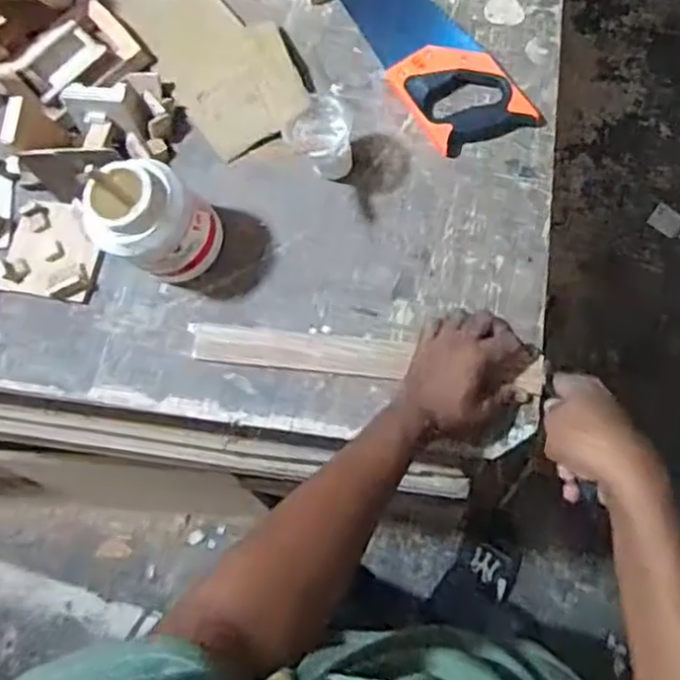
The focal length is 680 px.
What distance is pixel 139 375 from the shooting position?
0.761 m

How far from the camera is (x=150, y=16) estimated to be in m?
0.806

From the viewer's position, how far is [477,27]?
0.747 meters

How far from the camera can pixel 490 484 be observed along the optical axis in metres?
1.446

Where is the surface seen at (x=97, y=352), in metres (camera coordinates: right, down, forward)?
(-0.257, 0.005, 0.770)

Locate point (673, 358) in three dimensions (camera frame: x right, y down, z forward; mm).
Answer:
(737, 35, 1477)

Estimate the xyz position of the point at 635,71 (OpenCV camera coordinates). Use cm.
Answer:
(74.3, -66.9, 154.4)

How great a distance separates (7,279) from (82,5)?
1.145ft

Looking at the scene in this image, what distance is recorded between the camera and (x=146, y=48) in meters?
0.789

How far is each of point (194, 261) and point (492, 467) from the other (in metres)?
0.925

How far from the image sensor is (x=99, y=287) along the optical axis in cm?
77.3

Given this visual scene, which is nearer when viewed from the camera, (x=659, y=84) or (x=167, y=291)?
(x=167, y=291)

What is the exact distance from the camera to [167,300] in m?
0.759

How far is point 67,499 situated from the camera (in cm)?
163.5

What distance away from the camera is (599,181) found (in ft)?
5.033

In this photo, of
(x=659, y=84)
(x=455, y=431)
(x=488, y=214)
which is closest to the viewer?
(x=455, y=431)

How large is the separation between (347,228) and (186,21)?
345 millimetres

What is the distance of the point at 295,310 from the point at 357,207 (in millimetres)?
130

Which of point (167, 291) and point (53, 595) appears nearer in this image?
point (167, 291)

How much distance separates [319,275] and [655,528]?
0.403m

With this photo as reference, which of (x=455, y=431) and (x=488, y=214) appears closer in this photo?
(x=455, y=431)

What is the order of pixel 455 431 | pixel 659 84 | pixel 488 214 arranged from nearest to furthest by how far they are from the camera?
pixel 455 431, pixel 488 214, pixel 659 84

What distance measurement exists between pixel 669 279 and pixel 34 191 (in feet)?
4.272
